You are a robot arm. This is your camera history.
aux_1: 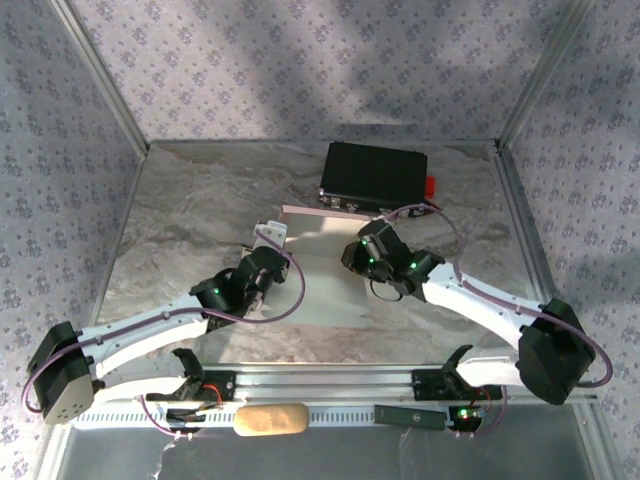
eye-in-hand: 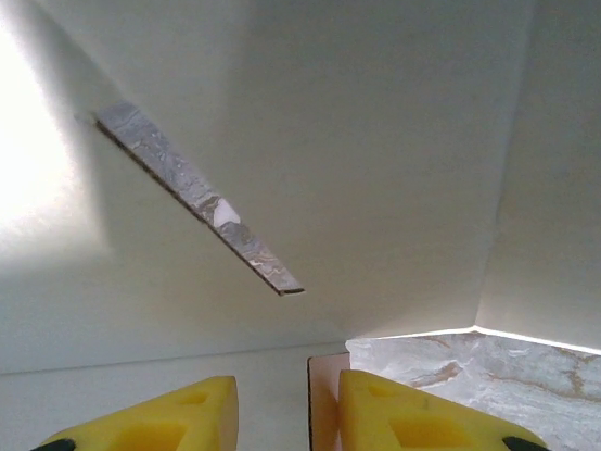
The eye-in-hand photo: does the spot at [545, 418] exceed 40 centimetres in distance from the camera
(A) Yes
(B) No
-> B
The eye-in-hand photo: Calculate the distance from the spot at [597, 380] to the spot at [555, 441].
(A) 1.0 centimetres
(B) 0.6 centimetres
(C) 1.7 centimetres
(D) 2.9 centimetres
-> D
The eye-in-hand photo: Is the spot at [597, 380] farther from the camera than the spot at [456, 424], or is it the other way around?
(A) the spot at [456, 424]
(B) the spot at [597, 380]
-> B
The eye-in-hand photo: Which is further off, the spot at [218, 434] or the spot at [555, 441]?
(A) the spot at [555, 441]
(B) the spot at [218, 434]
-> A
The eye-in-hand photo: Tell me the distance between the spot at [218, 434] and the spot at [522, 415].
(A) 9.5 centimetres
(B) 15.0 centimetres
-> B
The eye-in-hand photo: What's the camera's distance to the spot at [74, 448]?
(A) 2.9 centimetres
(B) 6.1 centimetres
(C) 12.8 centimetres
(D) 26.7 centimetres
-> B
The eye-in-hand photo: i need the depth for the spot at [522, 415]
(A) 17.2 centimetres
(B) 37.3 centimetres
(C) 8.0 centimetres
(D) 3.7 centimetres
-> A
